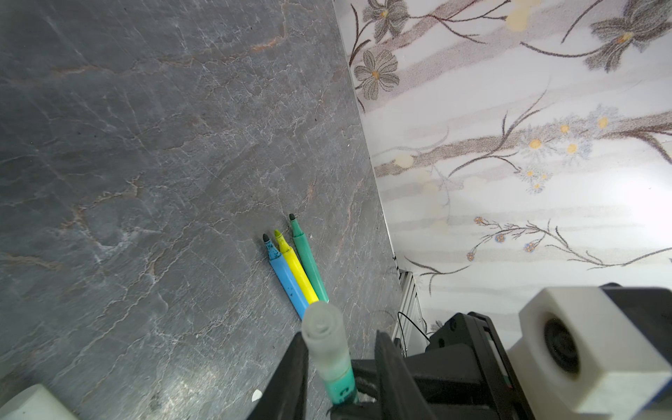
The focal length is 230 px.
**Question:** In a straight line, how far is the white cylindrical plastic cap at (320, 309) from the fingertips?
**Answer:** 0.7 inches.

